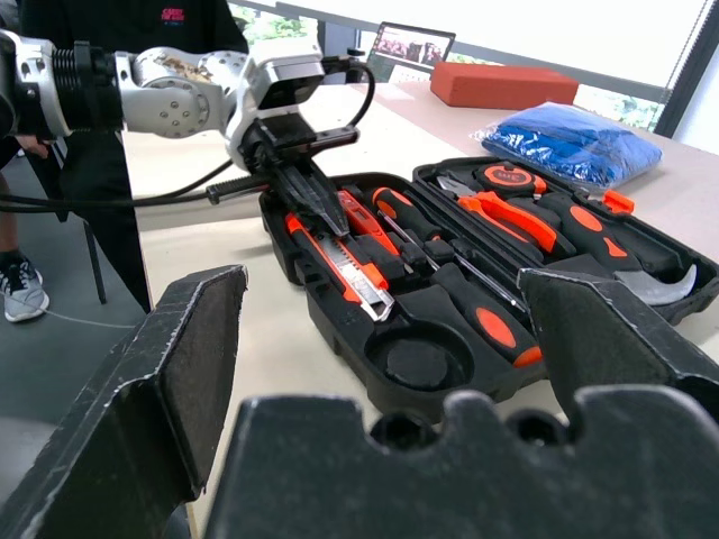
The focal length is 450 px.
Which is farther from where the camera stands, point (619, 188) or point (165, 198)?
point (619, 188)

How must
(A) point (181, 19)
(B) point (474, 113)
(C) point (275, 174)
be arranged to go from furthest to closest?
(A) point (181, 19) > (B) point (474, 113) > (C) point (275, 174)

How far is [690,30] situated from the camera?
744 millimetres

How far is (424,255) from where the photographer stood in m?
0.313

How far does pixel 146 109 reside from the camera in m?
0.324

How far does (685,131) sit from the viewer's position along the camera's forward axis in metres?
0.785

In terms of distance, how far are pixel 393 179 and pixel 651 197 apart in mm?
321

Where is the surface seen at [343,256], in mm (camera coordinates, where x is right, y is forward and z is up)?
(-7, 297, 7)

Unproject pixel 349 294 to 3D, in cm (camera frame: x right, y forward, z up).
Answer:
(-0.3, 27.3, -1.7)

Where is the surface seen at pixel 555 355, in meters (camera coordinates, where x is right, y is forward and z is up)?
(0.040, 0.087, -0.017)

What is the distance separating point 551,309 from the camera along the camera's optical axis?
0.088 metres

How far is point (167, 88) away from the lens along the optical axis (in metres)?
0.321

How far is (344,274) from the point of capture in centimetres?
28.5

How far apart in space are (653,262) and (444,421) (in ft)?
1.132

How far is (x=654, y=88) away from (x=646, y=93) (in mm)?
14

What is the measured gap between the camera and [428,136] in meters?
0.621

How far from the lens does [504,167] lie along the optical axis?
1.454 ft

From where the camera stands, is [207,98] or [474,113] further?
[474,113]

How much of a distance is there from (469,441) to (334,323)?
20.6cm

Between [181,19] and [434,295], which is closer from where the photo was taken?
[434,295]

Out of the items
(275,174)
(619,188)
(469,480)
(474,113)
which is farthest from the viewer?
(474,113)

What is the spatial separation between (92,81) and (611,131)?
0.528 metres

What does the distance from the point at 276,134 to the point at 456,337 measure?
18.1cm
